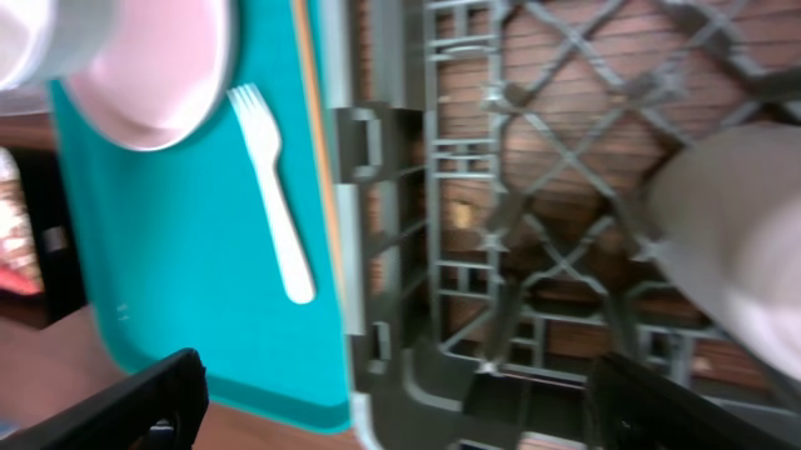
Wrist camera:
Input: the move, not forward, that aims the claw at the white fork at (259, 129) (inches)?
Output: 3.8 in left and 0.5 in up
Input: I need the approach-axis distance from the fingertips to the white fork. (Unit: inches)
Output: 8.3 in
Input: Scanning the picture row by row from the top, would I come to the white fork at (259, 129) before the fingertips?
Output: yes
